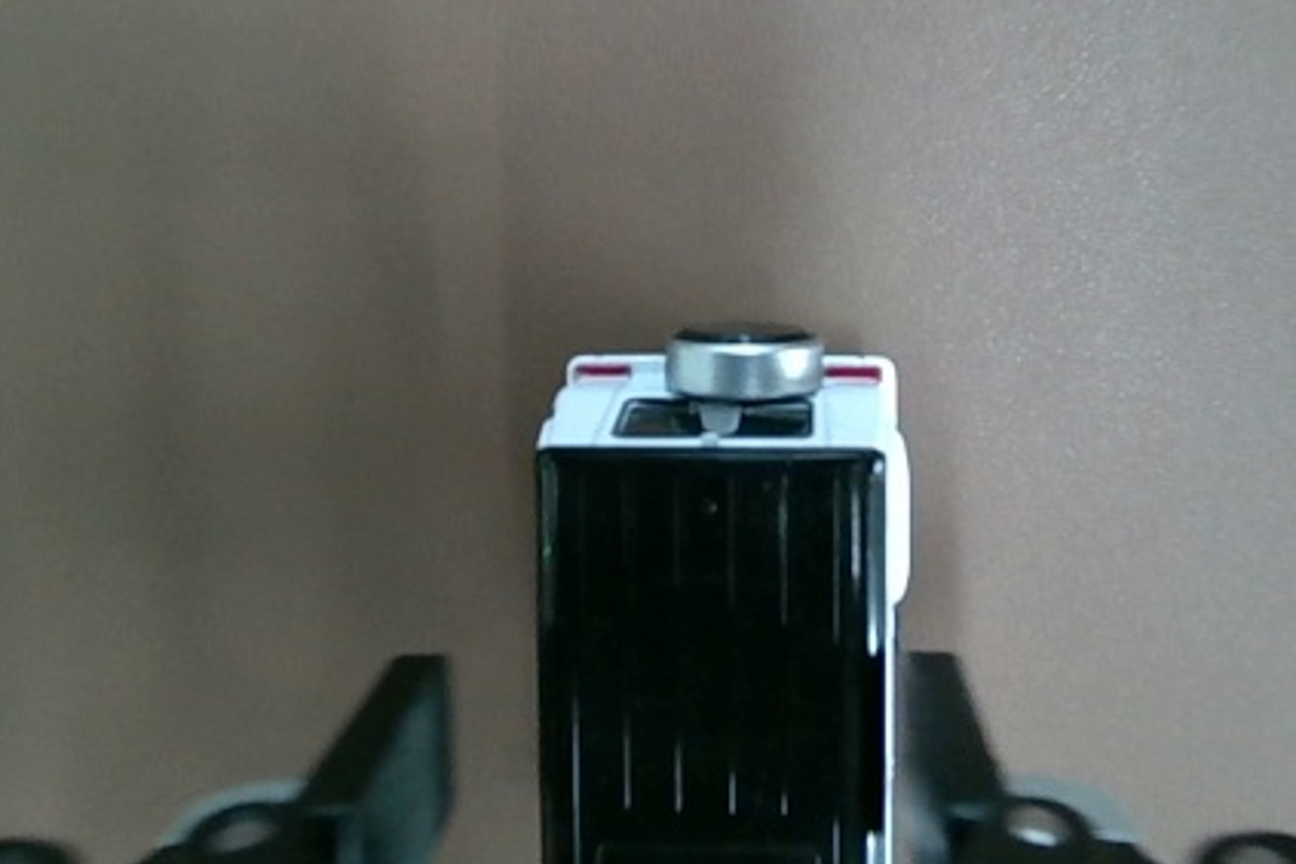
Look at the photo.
A ruler laid along the round silver knob near (727,360) would read about 2.0 centimetres.
The round silver knob near (727,360) is at a depth of 15.2 centimetres.
